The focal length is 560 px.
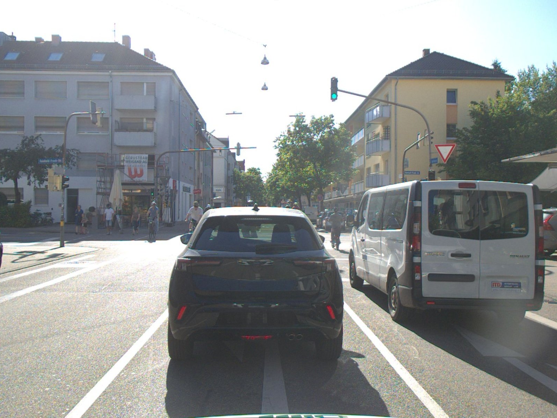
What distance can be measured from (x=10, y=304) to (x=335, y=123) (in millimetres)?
50710

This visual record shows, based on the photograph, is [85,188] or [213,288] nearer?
[213,288]

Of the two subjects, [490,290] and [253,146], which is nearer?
[490,290]

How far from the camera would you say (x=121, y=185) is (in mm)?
42052

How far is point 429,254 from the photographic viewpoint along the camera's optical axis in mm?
7303

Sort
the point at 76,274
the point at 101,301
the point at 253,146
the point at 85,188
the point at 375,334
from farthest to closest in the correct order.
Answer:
1. the point at 85,188
2. the point at 253,146
3. the point at 76,274
4. the point at 101,301
5. the point at 375,334

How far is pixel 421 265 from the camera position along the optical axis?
7.23 metres

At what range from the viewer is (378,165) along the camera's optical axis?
51.9m

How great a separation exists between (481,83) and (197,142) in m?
32.9

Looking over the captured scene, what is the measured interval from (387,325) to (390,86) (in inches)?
1664

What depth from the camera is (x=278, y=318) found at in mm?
5307

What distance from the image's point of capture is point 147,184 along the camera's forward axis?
1823 inches

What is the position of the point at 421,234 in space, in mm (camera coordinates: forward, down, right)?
(7172, 304, 1819)

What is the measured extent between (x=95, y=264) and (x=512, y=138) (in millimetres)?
31476

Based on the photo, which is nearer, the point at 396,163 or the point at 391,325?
the point at 391,325

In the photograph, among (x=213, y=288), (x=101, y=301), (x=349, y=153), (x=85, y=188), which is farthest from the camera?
(x=349, y=153)

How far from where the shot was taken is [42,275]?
43.6ft

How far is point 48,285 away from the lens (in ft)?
37.2

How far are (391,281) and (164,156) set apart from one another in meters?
40.0

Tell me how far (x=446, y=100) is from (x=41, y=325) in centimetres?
4456

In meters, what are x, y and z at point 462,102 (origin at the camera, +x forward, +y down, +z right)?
(47.24, -8.54, 15.41)

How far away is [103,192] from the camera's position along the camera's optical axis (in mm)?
43976

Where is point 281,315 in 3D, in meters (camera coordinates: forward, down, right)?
(5.23, 0.94, 0.03)
